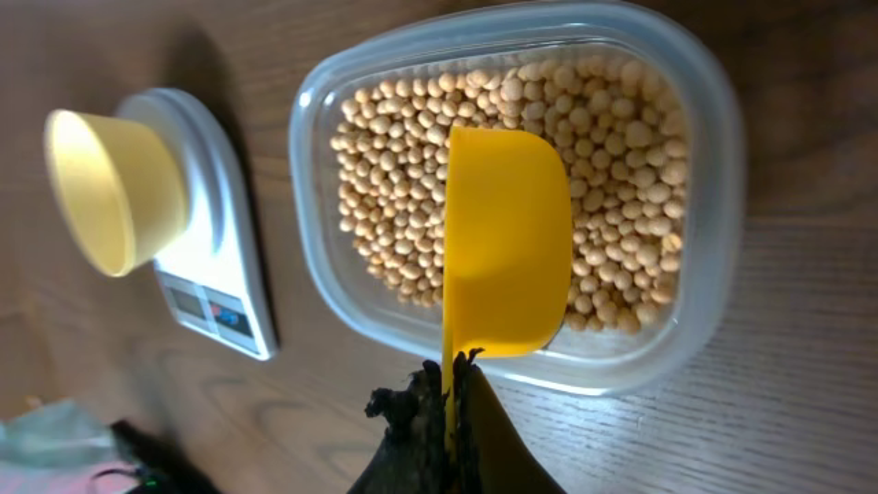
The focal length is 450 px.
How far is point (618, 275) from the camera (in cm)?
15.0
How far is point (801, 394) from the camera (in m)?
0.17
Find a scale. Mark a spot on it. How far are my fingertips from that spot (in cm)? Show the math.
Where the fingertips would meet: at (433, 408), depth ≈ 9.5 cm
Scale: at (209, 275), depth ≈ 37.0 cm
Ahead = object depth − fingertip depth = 37.0 − 9.5 = 27.5 cm
Right of the fingertips ≈ -18.8 cm
Down from the fingertips ≈ -0.9 cm
Total distance = √(ahead² + right² + down²) = √(27.5² + (-18.8)² + (-0.9)²) = 33.3 cm
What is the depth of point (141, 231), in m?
0.29
